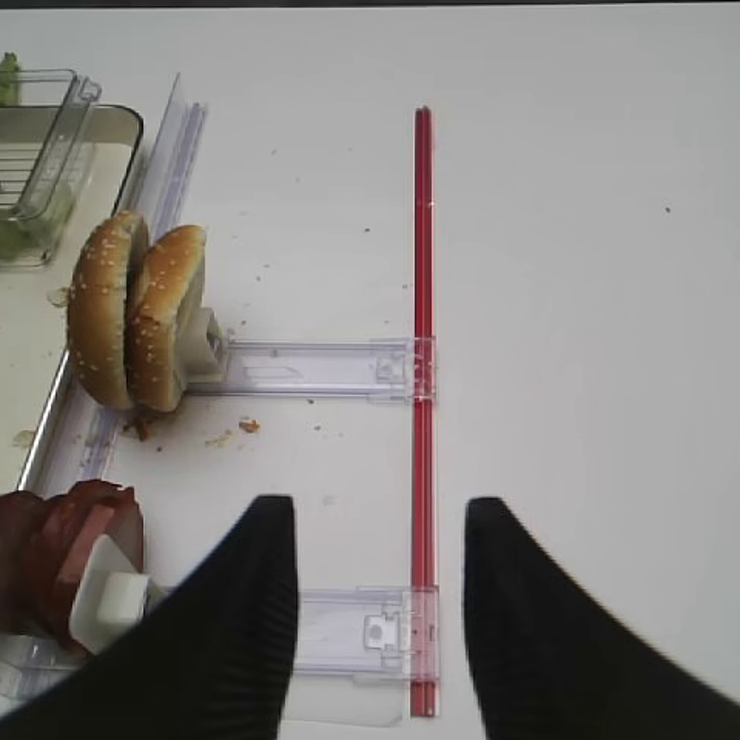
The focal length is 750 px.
**Question:** In gripper-forward terms, how far away is the red strip at pixel (421, 309) from the tips in inches?
**Answer:** 11.6

**Question:** In this picture, the red strip at pixel (421, 309) is left of the gripper or right?
**Answer:** right

